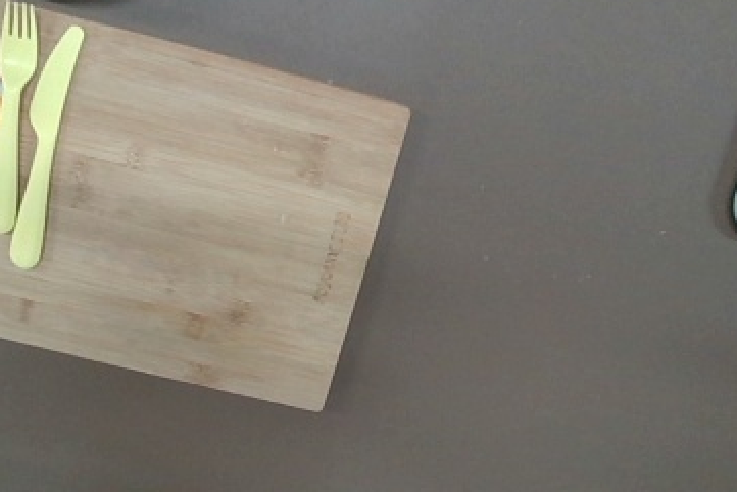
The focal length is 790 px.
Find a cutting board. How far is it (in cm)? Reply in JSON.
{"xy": [221, 180], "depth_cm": 56.1}
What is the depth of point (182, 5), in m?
0.546
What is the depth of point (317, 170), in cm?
56.1
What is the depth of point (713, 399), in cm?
62.1
